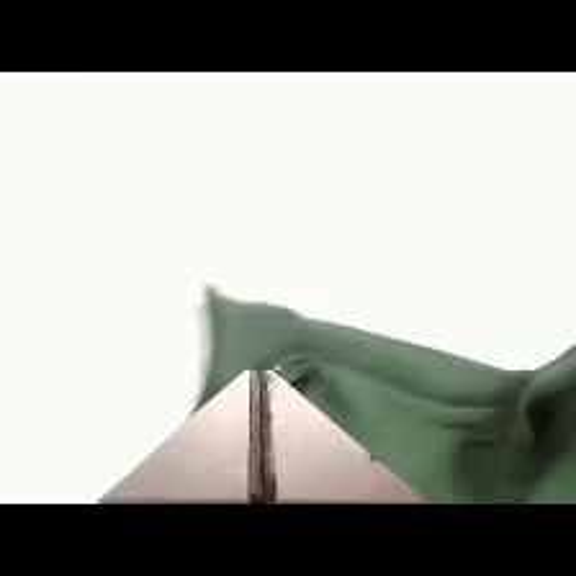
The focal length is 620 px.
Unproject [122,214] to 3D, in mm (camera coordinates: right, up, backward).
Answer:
(-107, 61, -452)

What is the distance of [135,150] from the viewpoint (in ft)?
1.510

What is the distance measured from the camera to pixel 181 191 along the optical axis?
1.545ft

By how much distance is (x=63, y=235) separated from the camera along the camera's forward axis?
17.09 inches

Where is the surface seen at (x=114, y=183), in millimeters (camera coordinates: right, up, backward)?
(-113, 84, -452)

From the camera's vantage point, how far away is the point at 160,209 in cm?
46.3

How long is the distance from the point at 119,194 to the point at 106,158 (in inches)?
1.10

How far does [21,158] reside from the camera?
0.428 metres

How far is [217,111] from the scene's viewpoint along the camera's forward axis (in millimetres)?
488

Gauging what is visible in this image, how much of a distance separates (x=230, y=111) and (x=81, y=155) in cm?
12.4

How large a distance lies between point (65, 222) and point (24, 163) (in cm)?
4.9

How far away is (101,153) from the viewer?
45.0cm

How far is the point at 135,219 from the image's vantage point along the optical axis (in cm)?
45.5

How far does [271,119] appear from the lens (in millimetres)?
507

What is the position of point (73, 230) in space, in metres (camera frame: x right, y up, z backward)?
(-0.138, 0.048, -0.437)
